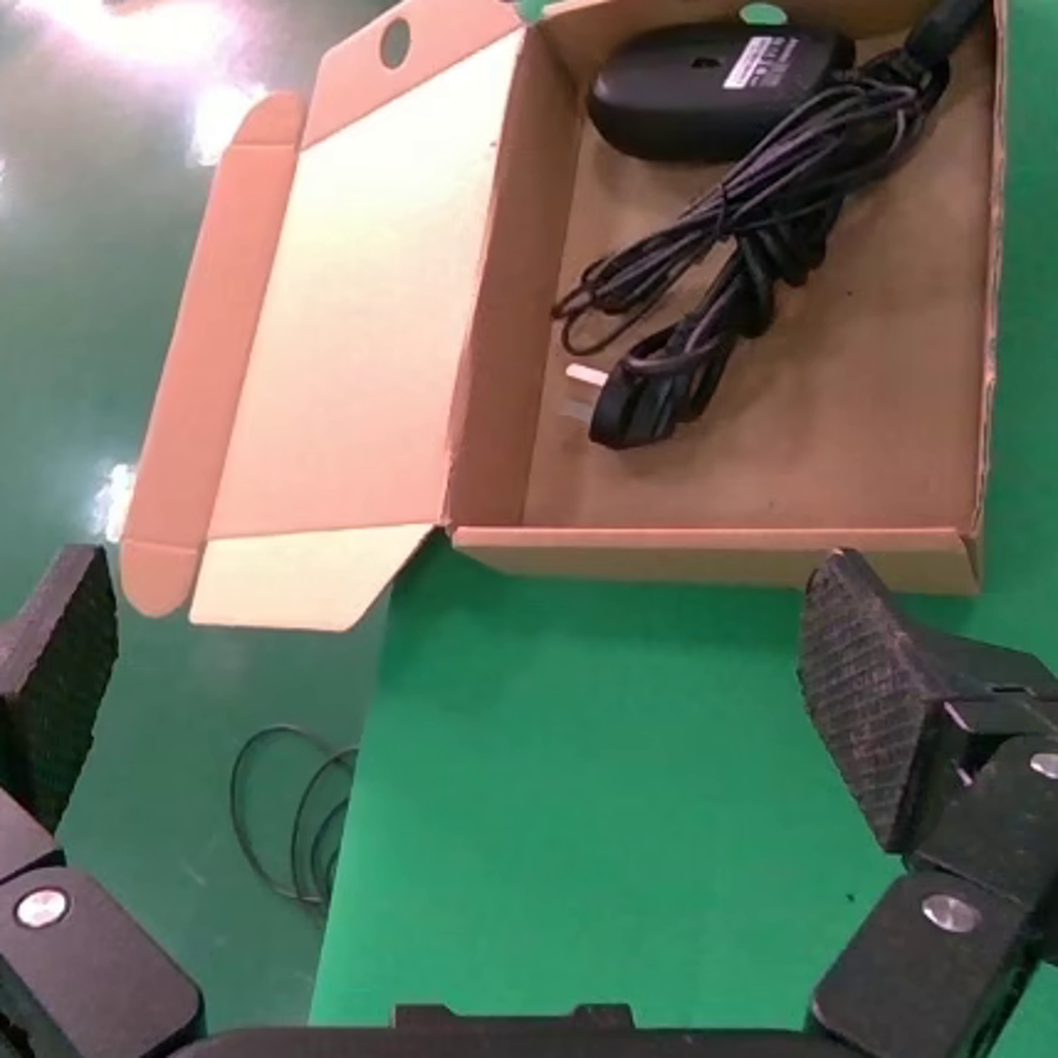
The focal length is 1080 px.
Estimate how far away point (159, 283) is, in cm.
171.3
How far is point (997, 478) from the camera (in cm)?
36.3
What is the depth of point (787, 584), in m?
0.384
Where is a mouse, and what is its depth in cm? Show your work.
Location: (713, 90)
Opposite edges: (717, 162), (722, 21)
Apparent size = √((722 − 717)² + (162 − 21)²) = 141 px
Physical size ≈ 5.7 cm
Depth = focal length × physical size ÷ apparent size = 1080 × 5.7 ÷ 141 = 43.7 cm
